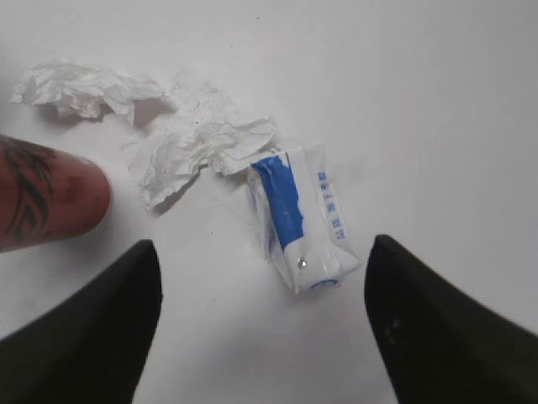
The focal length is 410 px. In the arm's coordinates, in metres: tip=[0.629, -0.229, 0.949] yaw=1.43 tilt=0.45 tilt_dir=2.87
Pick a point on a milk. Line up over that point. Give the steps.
Milk: at (298, 219)
Spot straight below the gripper: (247, 228)
Gap right in the image ≈ 0.020 m
Gap up in the image ≈ 0.012 m
Image right, in the arm's axes = (cos(yaw), sin(yaw)) = (cos(1.43), sin(1.43)) = (0.140, 0.990)
Image up, in the arm's axes = (-sin(yaw), cos(yaw)) = (-0.990, 0.140)
Move = gap right × image right + gap up × image up = 0.020 × (0.140, 0.990) + 0.012 × (-0.990, 0.140) = (-0.009, 0.021) m
New position = tip + move = (0.629, -0.229) + (-0.009, 0.021) = (0.620, -0.208) m
Length of the move = √((-0.009)² + 0.021²) = 0.023 m
Lined up before the move (within 0.02 m)? 0.023 ≥ 0.02, so no
